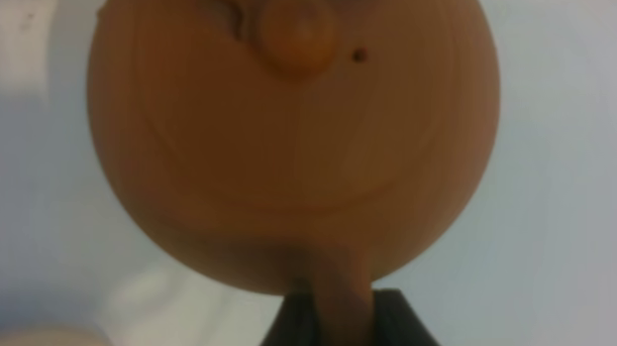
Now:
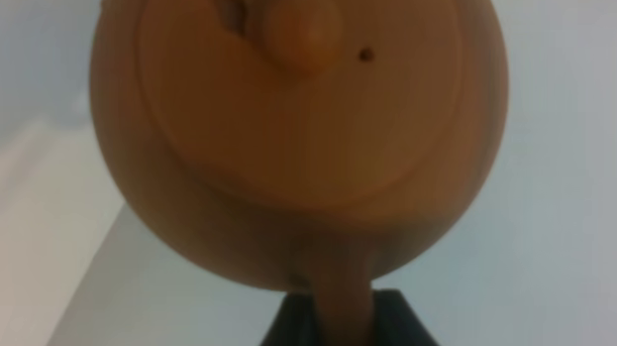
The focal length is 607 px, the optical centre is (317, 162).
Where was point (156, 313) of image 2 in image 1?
hidden
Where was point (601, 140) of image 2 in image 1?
out of view
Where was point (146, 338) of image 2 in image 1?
out of view
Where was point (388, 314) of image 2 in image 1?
on the gripper
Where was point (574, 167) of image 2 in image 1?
out of view
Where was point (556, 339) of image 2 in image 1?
out of view
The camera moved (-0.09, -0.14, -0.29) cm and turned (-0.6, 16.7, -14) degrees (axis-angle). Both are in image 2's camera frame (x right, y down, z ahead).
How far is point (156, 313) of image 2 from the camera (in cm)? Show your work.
In image 1: hidden, so can't triangulate
Depth ≈ 34.5 cm
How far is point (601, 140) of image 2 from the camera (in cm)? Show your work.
In image 1: out of view, so can't triangulate
Depth ≈ 31.9 cm
